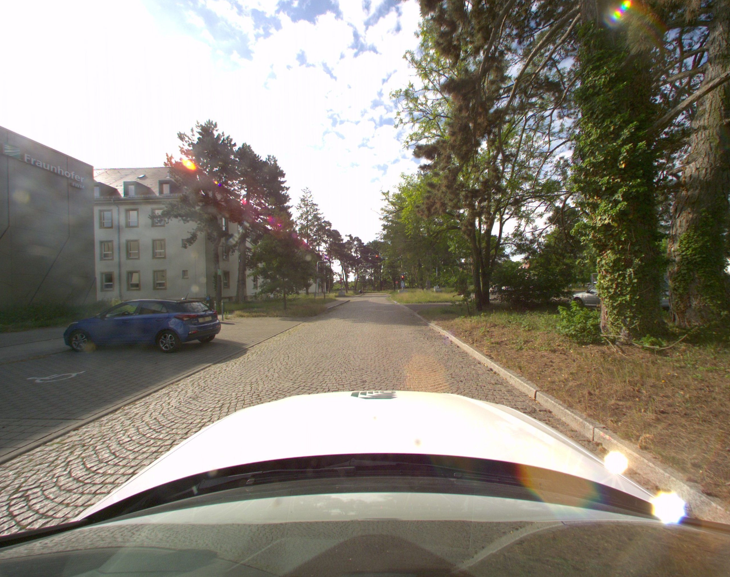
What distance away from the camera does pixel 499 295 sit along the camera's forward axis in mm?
14053

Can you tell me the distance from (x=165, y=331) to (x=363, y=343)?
5.64 meters

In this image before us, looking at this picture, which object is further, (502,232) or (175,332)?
(502,232)

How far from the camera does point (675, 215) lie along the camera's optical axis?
594 cm

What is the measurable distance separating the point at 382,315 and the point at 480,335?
8.34 m

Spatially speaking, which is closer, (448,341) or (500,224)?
(448,341)

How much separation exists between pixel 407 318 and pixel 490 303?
4661 millimetres

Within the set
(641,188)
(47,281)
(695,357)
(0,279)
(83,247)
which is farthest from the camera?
(83,247)

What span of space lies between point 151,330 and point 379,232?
40.6ft

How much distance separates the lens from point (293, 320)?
1555 centimetres

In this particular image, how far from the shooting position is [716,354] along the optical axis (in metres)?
3.70

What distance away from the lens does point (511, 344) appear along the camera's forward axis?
596 centimetres

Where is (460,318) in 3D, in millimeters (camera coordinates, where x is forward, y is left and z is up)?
(11454, -4034, -1242)

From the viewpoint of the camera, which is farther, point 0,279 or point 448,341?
point 0,279

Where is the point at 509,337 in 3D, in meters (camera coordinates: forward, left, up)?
(6.51, -3.48, -1.15)

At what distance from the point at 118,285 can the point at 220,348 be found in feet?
107

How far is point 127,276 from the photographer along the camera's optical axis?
31.0 meters

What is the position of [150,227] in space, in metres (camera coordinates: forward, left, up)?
(30.87, 23.81, 6.73)

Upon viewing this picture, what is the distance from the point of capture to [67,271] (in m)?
17.1

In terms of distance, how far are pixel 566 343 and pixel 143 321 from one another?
10.4 meters

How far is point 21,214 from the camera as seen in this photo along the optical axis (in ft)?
49.0

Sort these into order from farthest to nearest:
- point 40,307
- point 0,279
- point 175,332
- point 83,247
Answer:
1. point 83,247
2. point 0,279
3. point 40,307
4. point 175,332

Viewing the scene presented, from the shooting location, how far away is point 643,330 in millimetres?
4556
